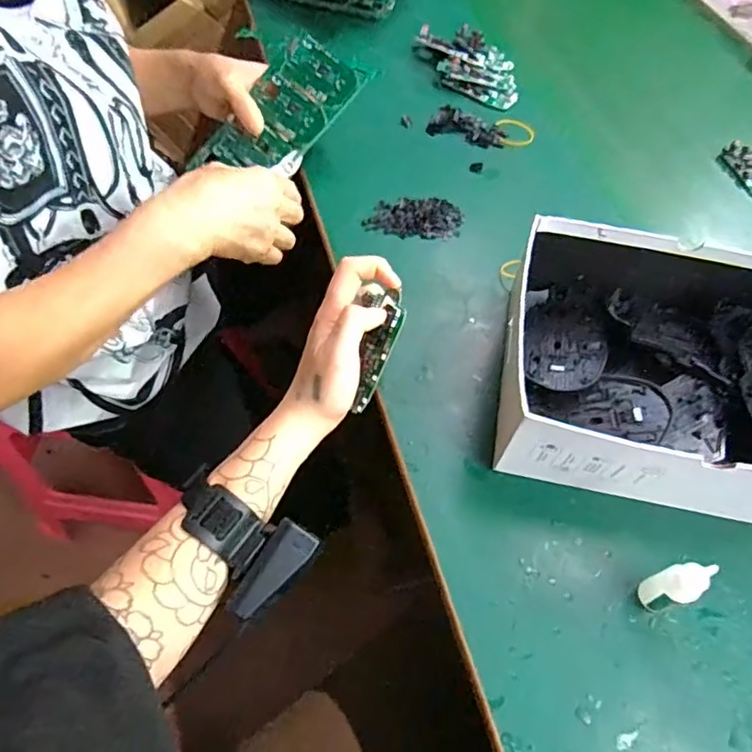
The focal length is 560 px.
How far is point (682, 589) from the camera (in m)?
0.342
